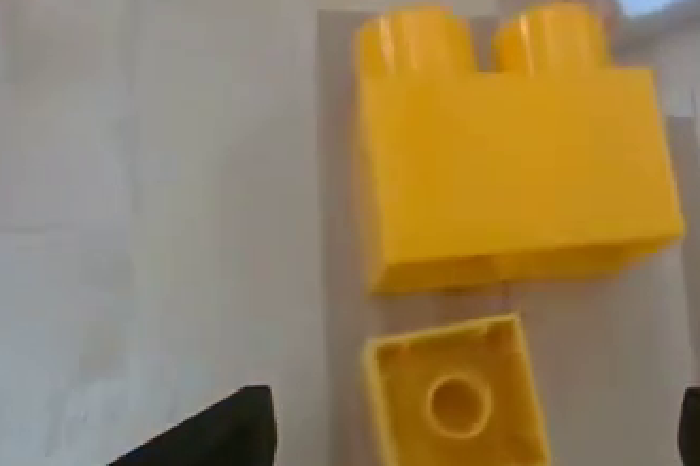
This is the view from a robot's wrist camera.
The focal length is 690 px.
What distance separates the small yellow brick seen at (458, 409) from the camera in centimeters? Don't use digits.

Fourteen centimetres

